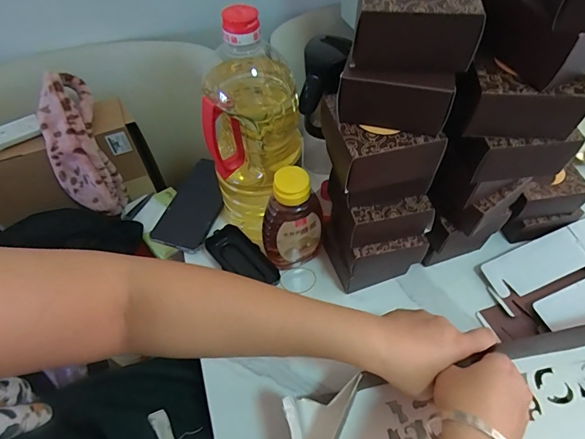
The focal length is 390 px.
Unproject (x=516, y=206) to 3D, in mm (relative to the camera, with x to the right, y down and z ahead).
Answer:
(266, -16, 462)

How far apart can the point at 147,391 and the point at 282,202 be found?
0.274m

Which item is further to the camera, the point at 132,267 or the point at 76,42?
the point at 76,42

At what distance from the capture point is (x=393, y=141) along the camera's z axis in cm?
33.0

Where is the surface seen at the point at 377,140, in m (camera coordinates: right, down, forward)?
(0.073, -0.068, 0.331)

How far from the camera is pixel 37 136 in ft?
1.907

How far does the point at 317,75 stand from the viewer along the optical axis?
400 mm

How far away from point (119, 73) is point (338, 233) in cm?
57.0

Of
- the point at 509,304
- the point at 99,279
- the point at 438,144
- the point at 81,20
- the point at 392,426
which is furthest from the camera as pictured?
the point at 81,20

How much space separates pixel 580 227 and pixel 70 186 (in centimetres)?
73.9

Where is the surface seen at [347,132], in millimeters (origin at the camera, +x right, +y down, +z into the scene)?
(48, -76, 339)

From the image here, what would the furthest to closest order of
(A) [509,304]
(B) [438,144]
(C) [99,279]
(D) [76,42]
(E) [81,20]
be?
(D) [76,42] → (E) [81,20] → (A) [509,304] → (B) [438,144] → (C) [99,279]

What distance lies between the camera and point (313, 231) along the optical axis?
1.514 ft

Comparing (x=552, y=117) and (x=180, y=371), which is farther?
(x=180, y=371)

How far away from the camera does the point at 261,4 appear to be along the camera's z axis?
727mm

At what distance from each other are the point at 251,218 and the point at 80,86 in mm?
344

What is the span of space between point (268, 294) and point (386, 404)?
0.647 feet

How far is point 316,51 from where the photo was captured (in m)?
0.382

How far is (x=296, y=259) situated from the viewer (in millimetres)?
495

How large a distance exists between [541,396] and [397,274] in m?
0.195

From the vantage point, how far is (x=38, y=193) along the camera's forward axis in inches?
25.04

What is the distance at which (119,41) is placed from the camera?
2.233ft

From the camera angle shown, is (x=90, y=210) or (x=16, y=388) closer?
(x=16, y=388)
